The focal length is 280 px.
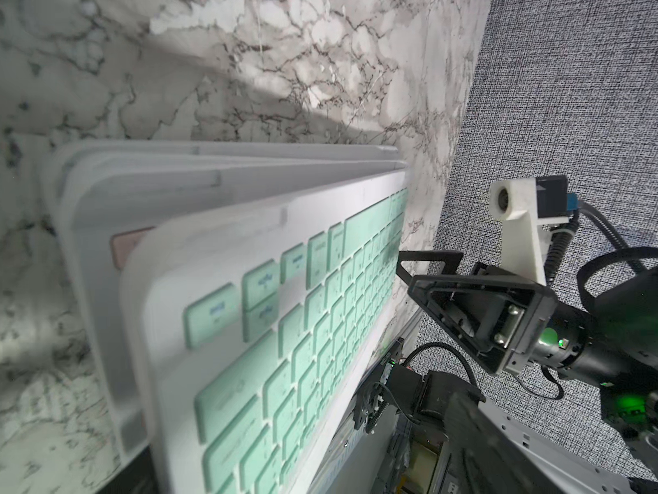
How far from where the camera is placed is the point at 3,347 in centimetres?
7.9

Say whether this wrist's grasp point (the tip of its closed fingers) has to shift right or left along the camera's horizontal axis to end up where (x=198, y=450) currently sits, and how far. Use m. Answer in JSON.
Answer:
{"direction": "left", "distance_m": 0.029}

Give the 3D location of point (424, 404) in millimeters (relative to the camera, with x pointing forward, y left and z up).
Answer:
(405, -140, -218)

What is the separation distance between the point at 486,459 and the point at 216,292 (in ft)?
0.272

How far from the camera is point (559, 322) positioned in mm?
209

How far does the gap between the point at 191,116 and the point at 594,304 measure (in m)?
0.301

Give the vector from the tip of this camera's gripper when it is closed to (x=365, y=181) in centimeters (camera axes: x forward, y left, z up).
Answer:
(5.2, -2.0, 8.4)

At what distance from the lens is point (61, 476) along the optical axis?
0.099m

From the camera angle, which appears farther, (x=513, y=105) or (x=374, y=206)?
(x=513, y=105)

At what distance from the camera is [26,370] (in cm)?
8.4

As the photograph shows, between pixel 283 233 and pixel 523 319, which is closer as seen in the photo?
pixel 283 233

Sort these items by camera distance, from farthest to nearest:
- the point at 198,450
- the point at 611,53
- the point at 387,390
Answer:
the point at 611,53
the point at 387,390
the point at 198,450

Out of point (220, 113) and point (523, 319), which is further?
point (523, 319)

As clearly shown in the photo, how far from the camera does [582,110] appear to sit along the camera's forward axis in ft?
1.799

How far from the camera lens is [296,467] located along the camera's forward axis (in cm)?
12.2

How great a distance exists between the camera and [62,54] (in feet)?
0.251

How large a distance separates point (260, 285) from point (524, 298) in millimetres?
172

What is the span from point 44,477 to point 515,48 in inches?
33.07

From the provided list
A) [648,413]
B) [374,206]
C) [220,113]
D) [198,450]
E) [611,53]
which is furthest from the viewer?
[611,53]

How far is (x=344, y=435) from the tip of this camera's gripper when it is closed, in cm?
35.5

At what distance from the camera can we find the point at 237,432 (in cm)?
7.3

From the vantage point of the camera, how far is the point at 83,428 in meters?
0.102

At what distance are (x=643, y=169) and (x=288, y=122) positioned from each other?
70.4 cm

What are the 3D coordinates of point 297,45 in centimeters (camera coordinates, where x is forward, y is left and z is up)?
(14.9, 1.7, 10.0)

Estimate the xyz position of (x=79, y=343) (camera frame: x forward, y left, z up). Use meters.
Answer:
(0.095, 0.087, -0.031)

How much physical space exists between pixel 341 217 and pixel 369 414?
417 mm

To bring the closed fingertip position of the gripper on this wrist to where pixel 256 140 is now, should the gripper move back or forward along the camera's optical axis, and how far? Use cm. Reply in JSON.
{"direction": "forward", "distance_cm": 4.7}
